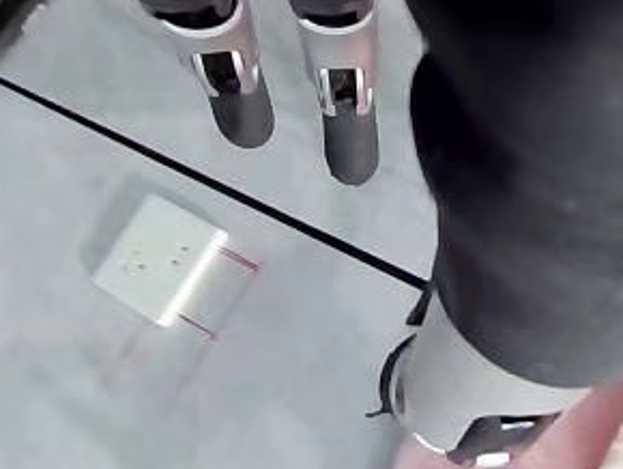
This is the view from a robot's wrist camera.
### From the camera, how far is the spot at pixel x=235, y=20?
14.7 centimetres

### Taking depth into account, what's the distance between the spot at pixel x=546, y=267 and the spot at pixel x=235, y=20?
9.9 centimetres

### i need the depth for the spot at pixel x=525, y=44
6.1 centimetres

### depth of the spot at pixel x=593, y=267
7.3 centimetres

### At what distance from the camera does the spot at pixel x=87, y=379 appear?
53.8 centimetres

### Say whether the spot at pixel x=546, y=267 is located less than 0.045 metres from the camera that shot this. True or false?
false

